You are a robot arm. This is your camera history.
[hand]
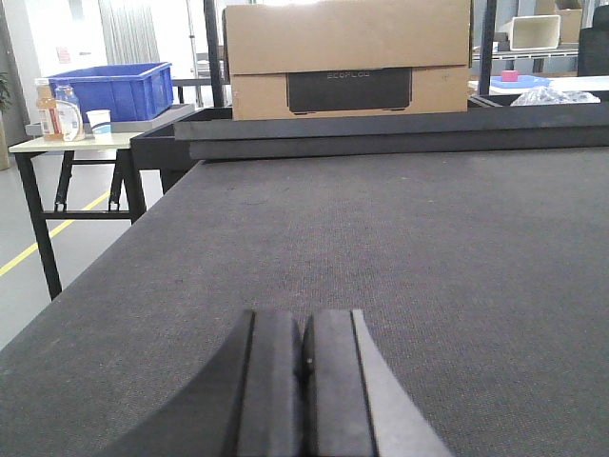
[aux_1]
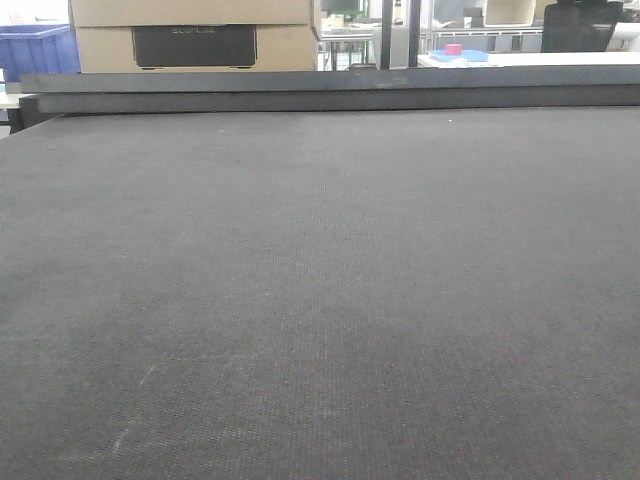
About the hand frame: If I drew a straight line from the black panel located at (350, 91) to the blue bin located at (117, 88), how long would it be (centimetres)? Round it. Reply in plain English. The distance is about 88 cm.
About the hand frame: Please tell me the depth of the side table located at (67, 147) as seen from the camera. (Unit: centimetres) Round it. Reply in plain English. 140 cm from the camera.
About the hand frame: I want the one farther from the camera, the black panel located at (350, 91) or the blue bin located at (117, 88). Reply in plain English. That's the blue bin.
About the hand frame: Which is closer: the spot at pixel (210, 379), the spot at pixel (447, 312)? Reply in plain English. The spot at pixel (210, 379).
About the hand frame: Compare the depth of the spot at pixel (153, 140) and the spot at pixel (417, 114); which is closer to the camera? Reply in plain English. That's the spot at pixel (417, 114).
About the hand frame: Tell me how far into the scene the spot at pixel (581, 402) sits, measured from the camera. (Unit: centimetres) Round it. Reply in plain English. 30 cm or so.
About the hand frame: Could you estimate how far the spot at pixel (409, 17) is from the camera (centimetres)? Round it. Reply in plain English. About 89 cm.
